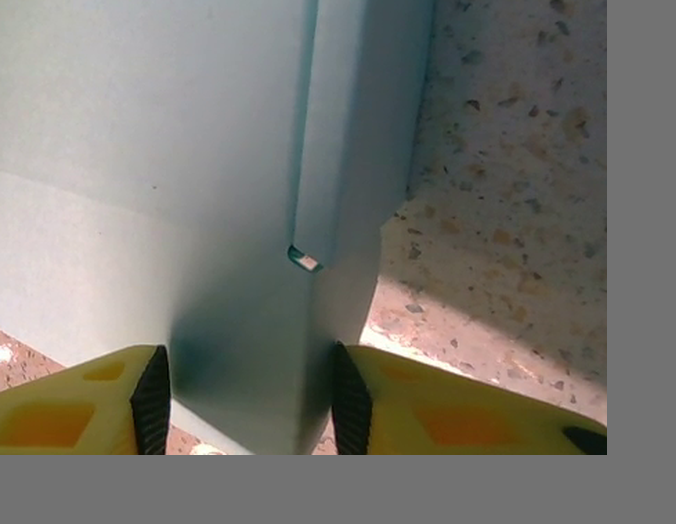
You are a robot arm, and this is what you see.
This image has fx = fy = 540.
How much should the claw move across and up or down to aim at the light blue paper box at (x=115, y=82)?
2.2 cm left, 4.6 cm up
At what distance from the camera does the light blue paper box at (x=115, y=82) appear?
roughly 8.9 cm
